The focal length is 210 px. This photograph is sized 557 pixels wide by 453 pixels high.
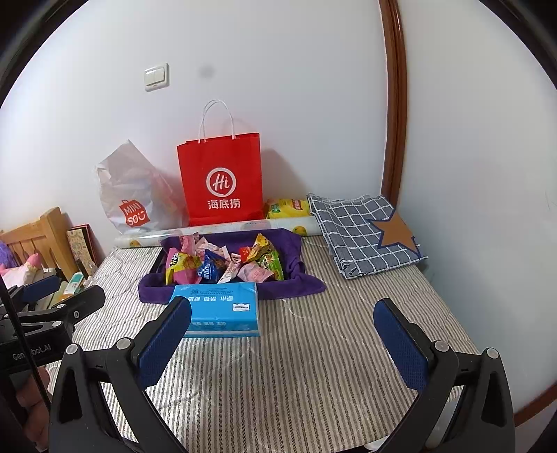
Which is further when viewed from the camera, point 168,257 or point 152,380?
point 168,257

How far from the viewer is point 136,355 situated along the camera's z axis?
57 mm

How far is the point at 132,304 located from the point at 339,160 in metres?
0.738

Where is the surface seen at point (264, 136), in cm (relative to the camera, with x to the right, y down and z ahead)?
(-5.8, -31.8, 62.1)

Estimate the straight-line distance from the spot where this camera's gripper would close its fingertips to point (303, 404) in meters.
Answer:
0.222

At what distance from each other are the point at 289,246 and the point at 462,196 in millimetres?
470

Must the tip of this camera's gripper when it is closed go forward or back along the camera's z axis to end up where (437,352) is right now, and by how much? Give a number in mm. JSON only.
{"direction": "back", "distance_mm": 71}

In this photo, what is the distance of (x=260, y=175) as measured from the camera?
1.802ft

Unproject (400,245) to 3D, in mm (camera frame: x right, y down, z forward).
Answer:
(311, 20, 510)

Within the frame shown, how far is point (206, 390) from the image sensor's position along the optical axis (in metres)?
0.242

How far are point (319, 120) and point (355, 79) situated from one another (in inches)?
8.06

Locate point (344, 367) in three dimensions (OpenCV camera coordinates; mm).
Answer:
(95, 201, 279)

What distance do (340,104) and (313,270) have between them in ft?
1.752

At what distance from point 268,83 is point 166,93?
1.081 ft

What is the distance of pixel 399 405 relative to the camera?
0.207 meters

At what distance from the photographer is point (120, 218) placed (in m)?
0.524

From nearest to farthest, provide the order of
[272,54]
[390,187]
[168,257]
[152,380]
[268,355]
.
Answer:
1. [152,380]
2. [268,355]
3. [168,257]
4. [272,54]
5. [390,187]

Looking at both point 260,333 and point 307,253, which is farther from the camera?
point 307,253

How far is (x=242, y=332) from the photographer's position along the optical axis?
320 mm

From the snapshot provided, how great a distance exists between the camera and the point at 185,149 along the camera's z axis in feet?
1.604

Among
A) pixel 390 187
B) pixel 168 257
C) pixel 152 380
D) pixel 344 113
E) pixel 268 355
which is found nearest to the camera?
pixel 152 380

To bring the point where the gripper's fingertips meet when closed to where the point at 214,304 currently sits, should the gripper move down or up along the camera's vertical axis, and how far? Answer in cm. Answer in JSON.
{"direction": "down", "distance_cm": 7.1}

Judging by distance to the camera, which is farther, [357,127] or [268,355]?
[357,127]

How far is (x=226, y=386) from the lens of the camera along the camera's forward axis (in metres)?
0.252

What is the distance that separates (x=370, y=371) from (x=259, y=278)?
27.1 centimetres

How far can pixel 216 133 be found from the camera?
0.594 metres

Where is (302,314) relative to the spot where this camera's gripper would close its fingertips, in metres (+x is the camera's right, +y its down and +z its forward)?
(0.035, 0.104, 0.247)
